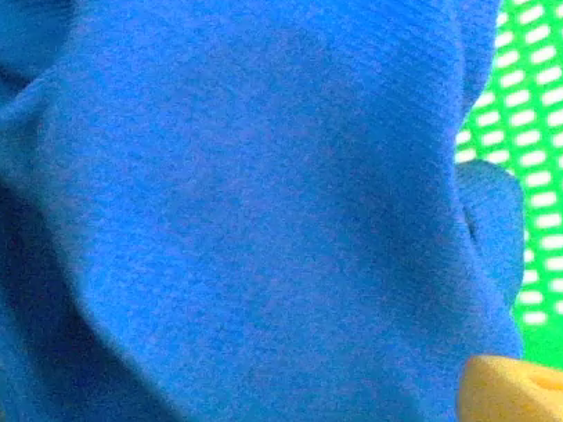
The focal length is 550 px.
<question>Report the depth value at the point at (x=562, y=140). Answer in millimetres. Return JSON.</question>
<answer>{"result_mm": 188}</answer>
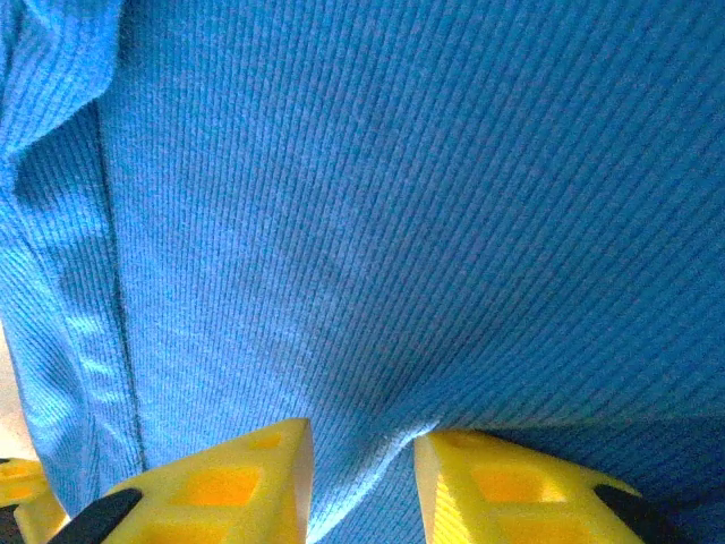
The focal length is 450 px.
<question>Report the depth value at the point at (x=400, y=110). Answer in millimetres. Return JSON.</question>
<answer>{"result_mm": 64}</answer>
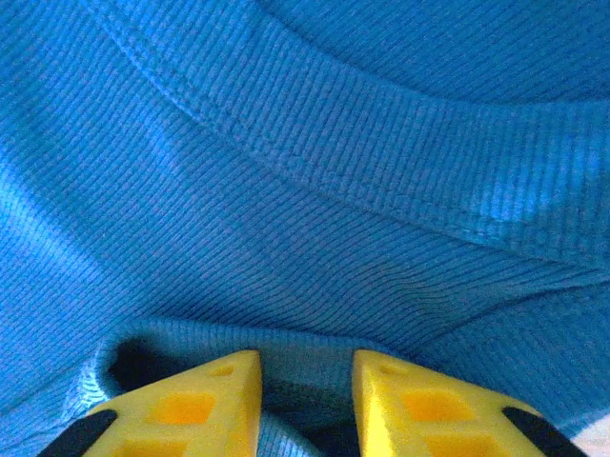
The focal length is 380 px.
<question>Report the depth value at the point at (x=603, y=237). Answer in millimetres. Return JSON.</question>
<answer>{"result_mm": 68}</answer>
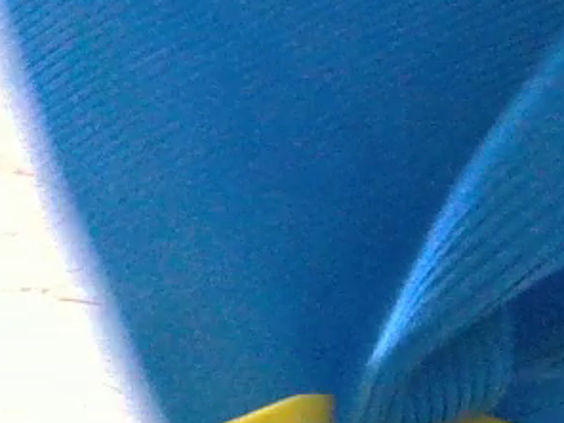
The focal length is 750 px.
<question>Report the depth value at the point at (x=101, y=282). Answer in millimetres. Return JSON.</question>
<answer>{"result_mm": 188}</answer>
